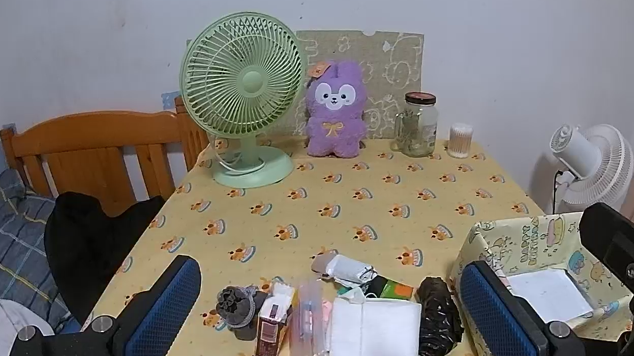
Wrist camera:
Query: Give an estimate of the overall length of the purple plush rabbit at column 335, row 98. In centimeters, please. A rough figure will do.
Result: About 22 centimeters
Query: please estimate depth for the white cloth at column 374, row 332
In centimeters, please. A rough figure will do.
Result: About 27 centimeters
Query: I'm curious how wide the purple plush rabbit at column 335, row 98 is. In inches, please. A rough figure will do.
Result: About 5 inches
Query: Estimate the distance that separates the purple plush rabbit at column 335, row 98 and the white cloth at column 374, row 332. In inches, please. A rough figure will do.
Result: About 21 inches
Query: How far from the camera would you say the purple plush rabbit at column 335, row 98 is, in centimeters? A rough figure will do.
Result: About 68 centimeters
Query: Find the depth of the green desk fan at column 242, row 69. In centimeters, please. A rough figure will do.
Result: About 46 centimeters
